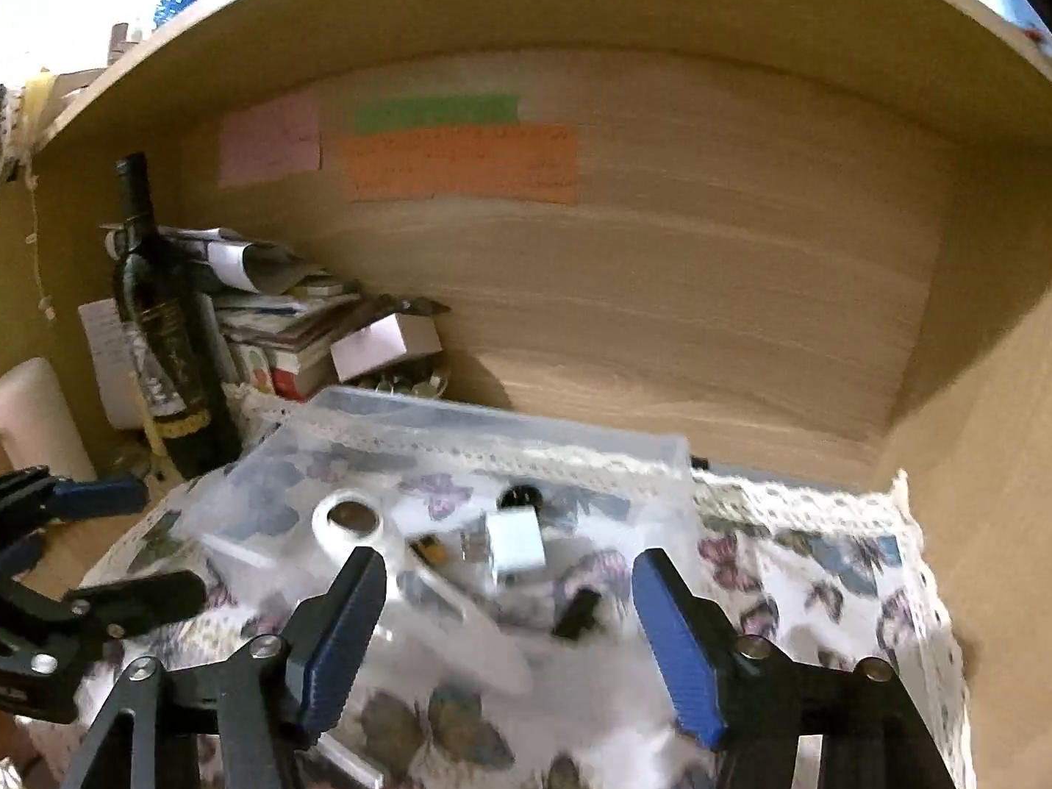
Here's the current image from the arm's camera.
In the camera image, is it false that the white charger cube at pixel <512, 529> isn't on the dark wine bottle at pixel <153, 281>'s left?
A) yes B) no
B
A mislabeled point sits on the dark wine bottle at pixel <153, 281> although it was supposed to mark the white charger cube at pixel <512, 529>. Is the mistake an offset to the right or left?
A) right B) left
B
In top-left-origin pixel coordinates, is the y of the white charger cube at pixel <512, 529> minus the y of the dark wine bottle at pixel <153, 281> negative or positive?
A) negative B) positive
B
